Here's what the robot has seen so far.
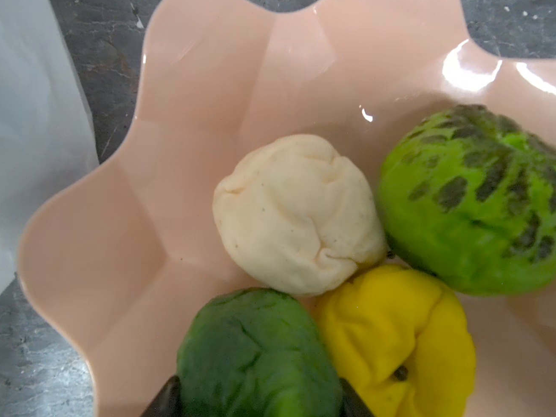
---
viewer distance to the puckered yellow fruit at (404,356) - 4 inches
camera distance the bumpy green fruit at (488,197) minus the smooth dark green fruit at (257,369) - 1 inch
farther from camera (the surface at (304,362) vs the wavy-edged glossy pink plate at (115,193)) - The wavy-edged glossy pink plate at (115,193)
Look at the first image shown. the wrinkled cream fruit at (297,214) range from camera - 4 inches
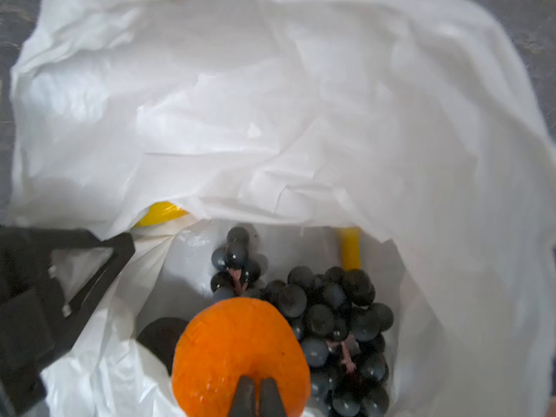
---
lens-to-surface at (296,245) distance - 10 inches
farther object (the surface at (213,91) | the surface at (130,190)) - The surface at (130,190)
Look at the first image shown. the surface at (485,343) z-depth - 6 inches
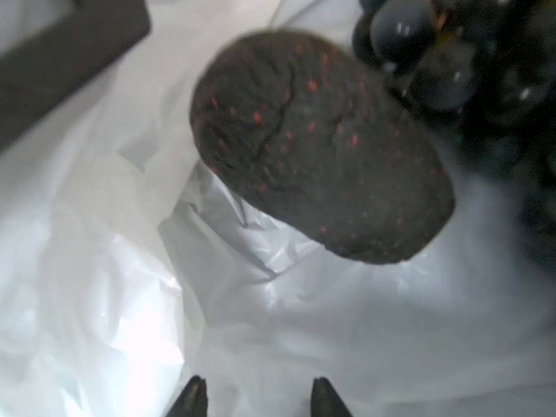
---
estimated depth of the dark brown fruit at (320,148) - 3 inches
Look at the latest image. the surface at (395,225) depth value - 3 inches
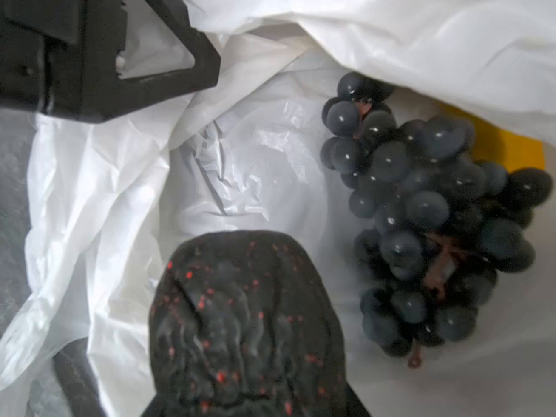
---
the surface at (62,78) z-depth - 3 inches
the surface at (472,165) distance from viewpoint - 6 inches
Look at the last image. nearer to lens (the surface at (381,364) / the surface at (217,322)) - The surface at (217,322)
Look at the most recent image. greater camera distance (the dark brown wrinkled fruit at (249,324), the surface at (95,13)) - The surface at (95,13)
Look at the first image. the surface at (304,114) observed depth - 6 inches
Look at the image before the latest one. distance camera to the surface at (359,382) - 4 inches
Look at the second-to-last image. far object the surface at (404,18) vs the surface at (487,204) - The surface at (487,204)
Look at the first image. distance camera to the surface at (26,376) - 6 inches
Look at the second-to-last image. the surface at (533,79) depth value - 3 inches
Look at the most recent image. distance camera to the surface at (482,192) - 6 inches
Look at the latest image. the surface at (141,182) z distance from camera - 5 inches
